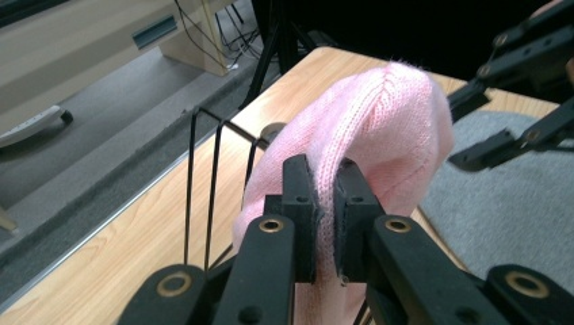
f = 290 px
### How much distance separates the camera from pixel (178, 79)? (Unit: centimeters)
166.7cm

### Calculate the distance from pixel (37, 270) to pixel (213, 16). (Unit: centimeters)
127.9cm

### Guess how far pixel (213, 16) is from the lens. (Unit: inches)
57.4in

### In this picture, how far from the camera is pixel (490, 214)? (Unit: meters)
0.313m

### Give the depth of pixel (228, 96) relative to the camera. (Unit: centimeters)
150.7cm

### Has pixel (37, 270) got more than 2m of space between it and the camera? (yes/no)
No

